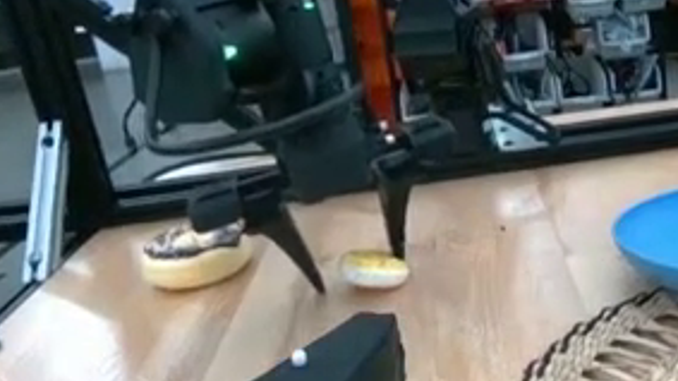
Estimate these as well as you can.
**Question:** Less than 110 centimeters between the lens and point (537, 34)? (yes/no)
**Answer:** No.

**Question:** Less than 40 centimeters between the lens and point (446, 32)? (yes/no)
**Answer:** No.

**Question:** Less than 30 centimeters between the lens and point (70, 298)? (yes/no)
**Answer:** No.

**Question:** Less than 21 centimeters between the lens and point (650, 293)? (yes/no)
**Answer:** No.

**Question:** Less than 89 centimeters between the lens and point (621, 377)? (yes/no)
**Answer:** Yes.

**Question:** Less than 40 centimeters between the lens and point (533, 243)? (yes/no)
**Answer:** No.

